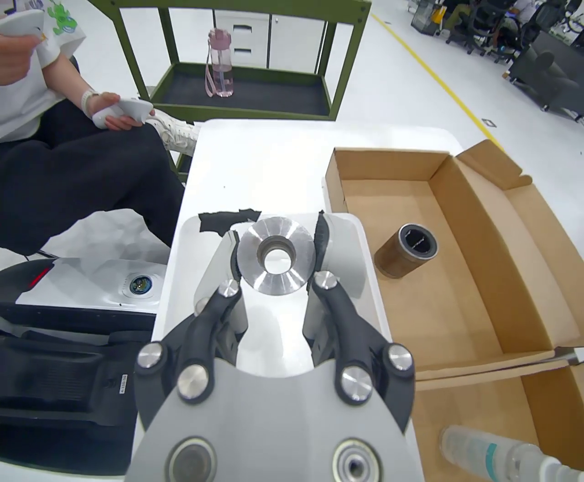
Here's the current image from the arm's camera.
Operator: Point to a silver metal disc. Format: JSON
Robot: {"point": [299, 269]}
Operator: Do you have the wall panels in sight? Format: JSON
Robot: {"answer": false}
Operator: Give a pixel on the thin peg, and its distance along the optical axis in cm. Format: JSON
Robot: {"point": null, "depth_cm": null}
